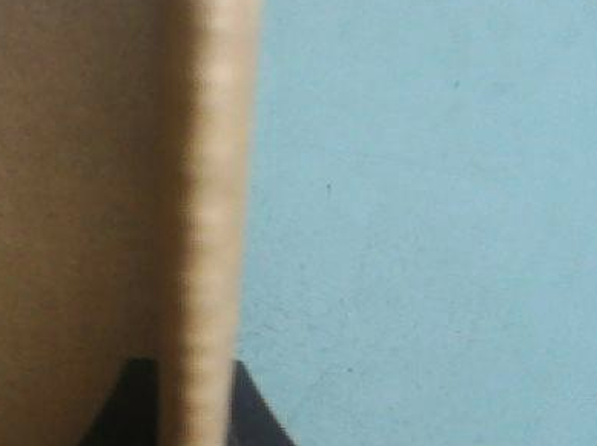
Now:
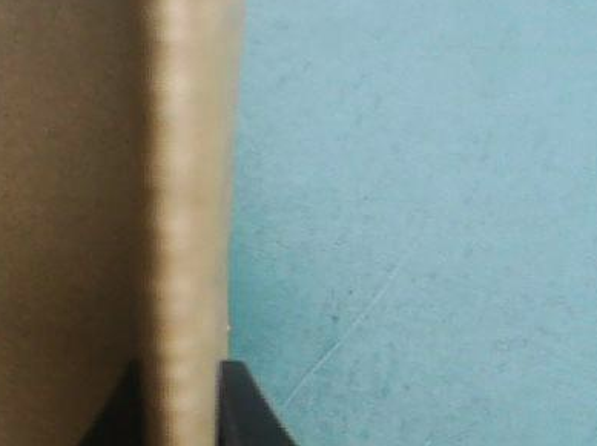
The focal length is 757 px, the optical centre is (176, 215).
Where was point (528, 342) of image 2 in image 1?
[251, 331]
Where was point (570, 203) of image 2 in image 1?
[276, 238]
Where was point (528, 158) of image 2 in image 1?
[249, 209]
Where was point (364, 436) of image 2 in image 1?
hidden
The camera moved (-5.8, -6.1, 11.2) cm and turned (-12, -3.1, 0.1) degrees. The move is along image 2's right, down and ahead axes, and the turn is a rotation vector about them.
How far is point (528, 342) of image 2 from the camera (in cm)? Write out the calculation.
In image 1: (251, 331)
Lens distortion: small
Without the rotation = (251, 331) rotated by (12, 3.1, -0.1) degrees = (292, 172)
Shift in x = 292 - 528 = -236 px
Pixels from centre = 292 - 176 = 116 px
Depth = (focal length * move right - pixels from centre * move ahead) / shift = (757 * (-5.8) - 116 * 11.2) / (-236) = (-4390.6 - 1299.2) / (-236) = -5689.8 / (-236) = 24.1 cm
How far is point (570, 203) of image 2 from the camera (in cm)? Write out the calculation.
In image 1: (276, 238)
Lens distortion: small
Without the rotation = (276, 238) rotated by (12, 3.1, -0.1) degrees = (320, 77)
Shift in x = 320 - 570 = -250 px
Pixels from centre = 320 - 176 = 144 px
Depth = (focal length * move right - pixels from centre * move ahead) / shift = (757 * (-5.8) - 144 * 11.2) / (-250) = (-4390.6 - 1612.8) / (-250) = -6003.4 / (-250) = 24.0 cm
